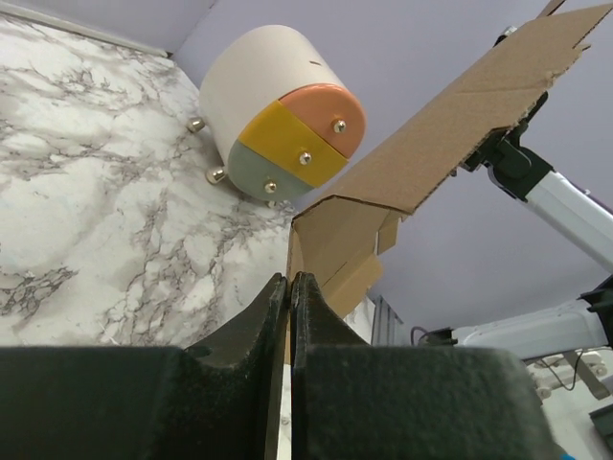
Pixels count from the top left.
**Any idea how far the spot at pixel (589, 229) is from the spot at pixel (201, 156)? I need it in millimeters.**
588 millimeters

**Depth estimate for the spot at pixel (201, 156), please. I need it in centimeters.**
It's 63.7 centimeters away.

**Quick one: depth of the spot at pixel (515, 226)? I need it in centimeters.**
Roughly 79.4 centimeters.

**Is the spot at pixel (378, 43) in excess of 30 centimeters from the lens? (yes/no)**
Yes

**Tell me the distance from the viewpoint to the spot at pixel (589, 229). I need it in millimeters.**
I'd estimate 494 millimeters.

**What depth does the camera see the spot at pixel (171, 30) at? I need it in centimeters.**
About 77.8 centimeters from the camera.

